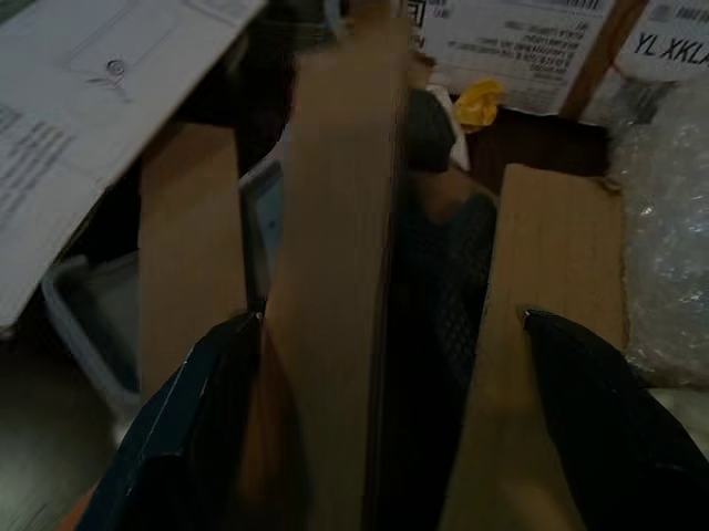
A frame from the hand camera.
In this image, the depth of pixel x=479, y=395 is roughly 108mm.
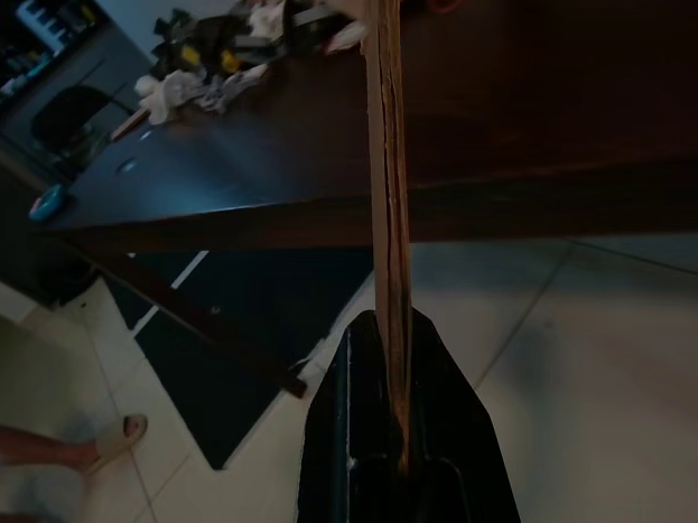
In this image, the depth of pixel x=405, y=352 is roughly 80mm.
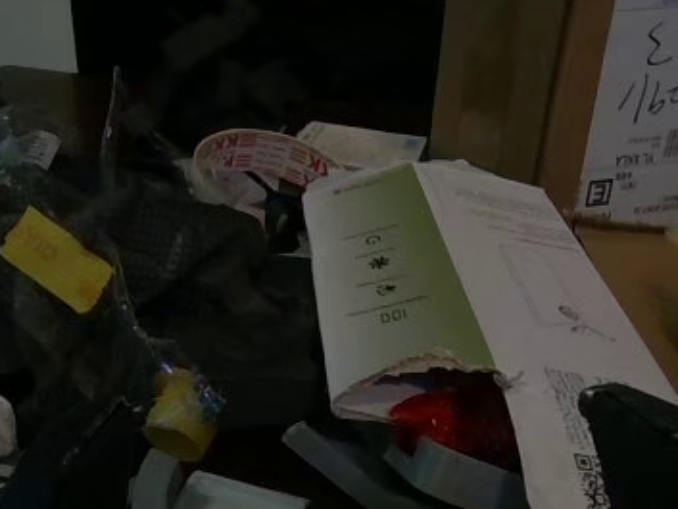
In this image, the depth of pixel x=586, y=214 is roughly 374mm.
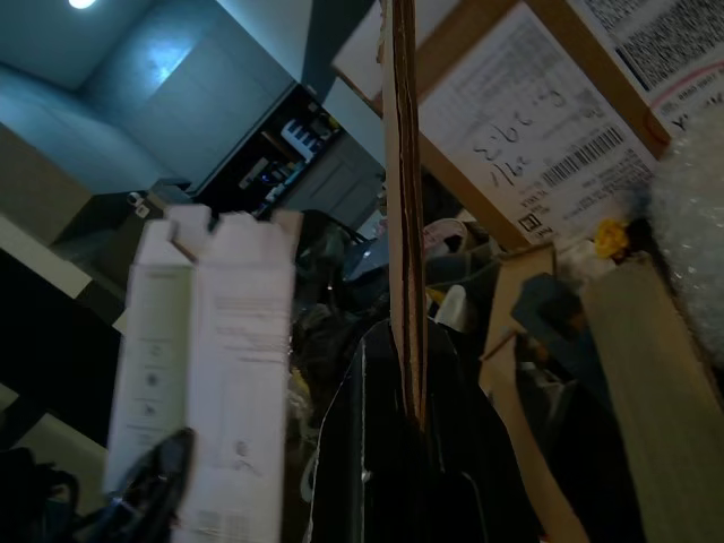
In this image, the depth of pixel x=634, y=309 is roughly 205mm.
